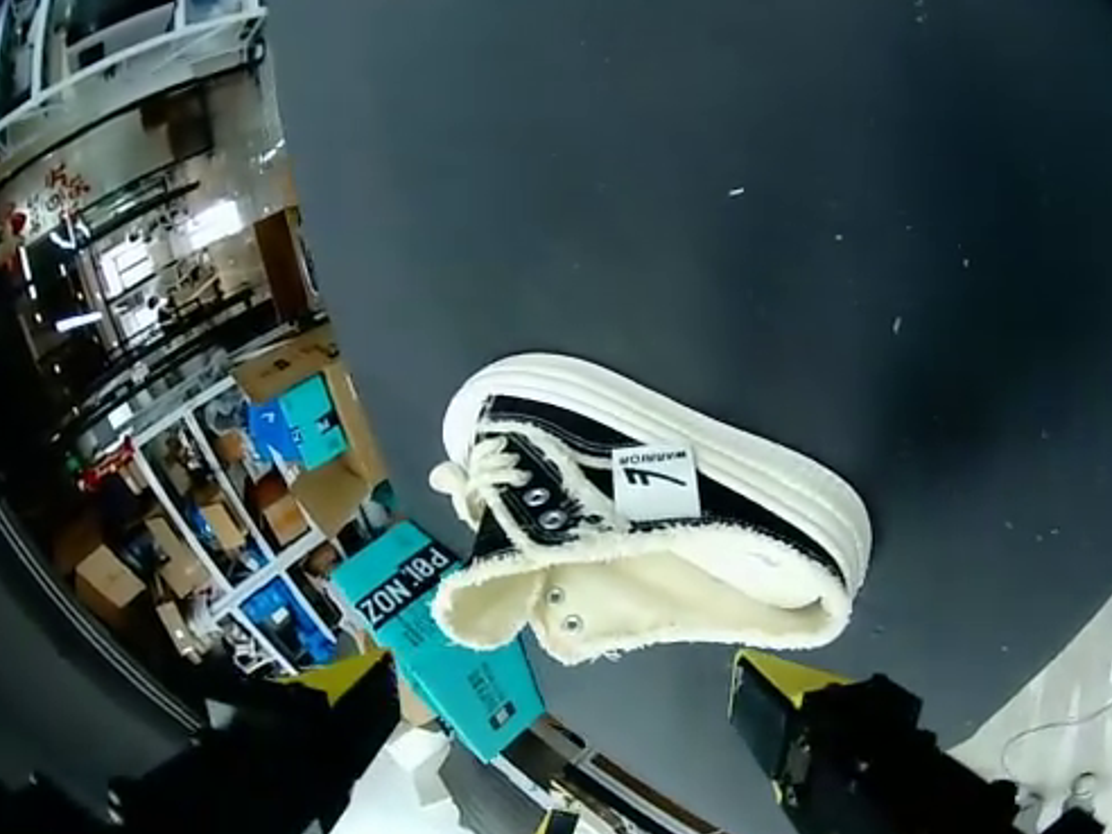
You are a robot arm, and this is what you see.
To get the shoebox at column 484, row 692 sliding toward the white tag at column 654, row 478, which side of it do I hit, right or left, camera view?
left

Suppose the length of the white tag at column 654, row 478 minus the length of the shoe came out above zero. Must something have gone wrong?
yes

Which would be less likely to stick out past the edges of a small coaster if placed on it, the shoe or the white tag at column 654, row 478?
the white tag

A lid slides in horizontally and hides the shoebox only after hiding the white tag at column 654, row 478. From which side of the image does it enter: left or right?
right

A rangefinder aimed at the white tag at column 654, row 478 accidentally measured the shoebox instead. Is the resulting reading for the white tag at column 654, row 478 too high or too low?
too high

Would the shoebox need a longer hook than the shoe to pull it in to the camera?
yes

